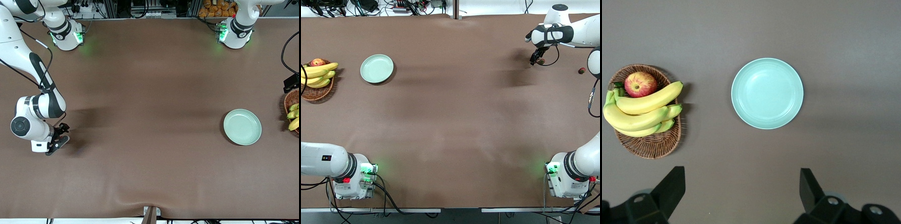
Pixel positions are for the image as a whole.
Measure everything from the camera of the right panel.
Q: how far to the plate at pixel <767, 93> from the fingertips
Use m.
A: It measures 0.408 metres.
